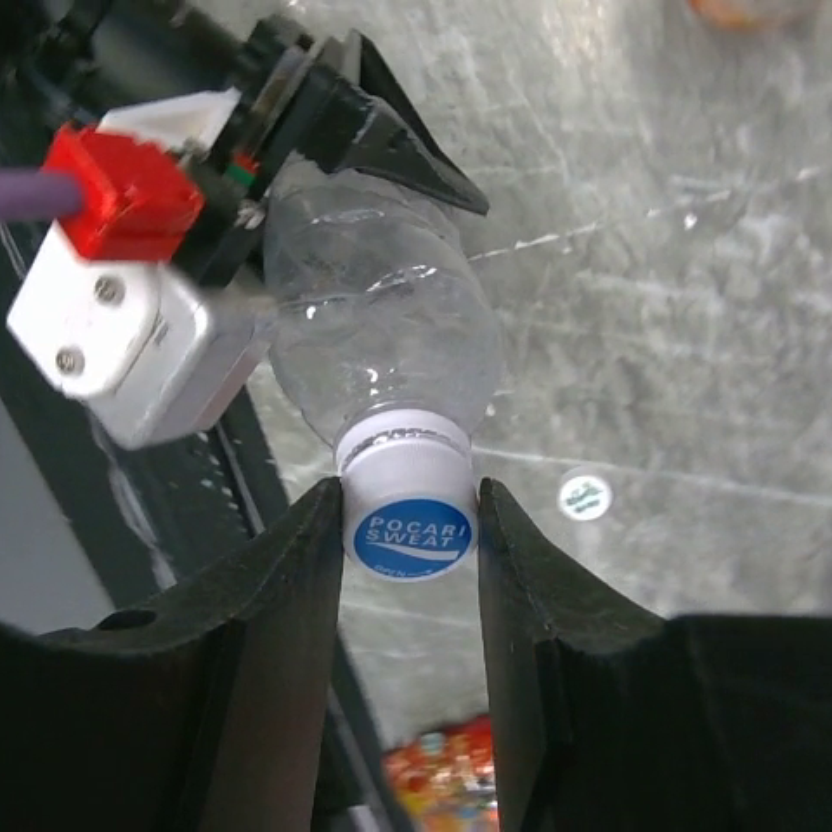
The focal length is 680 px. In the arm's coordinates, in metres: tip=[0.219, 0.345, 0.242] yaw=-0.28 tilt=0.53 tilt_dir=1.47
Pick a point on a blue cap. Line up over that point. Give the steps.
Blue cap: at (408, 539)
Where the gripper would land: (409, 496)
Error right in the picture ≈ 0.002 m
Error up in the picture ≈ -0.003 m
Picture right, in the arm's axes = (cos(yaw), sin(yaw)) = (cos(-0.28), sin(-0.28)) = (0.961, -0.276)
Picture up, in the arm's axes = (-sin(yaw), cos(yaw)) = (0.276, 0.961)
Move = error right × picture right + error up × picture up = 0.002 × (0.961, -0.276) + (-0.003) × (0.276, 0.961) = (0.001, -0.003) m
New position = tip + move = (0.219, 0.345) + (0.001, -0.003) = (0.220, 0.342) m
Length of the move = √(0.001² + (-0.003)²) = 0.003 m
Already lined up (within 0.02 m)? 0.003 < 0.02, so yes
